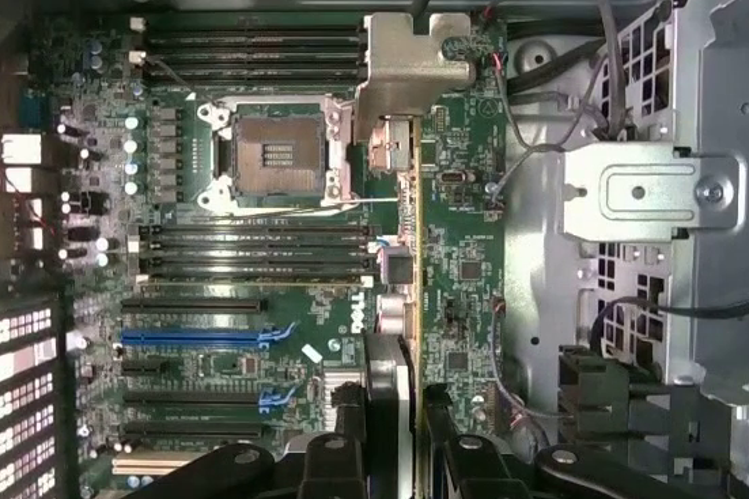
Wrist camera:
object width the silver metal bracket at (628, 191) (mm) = 47
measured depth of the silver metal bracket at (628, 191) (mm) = 257
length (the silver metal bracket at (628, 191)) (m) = 0.084
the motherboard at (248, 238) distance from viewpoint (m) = 0.341
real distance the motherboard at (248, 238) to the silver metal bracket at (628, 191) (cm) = 22.0
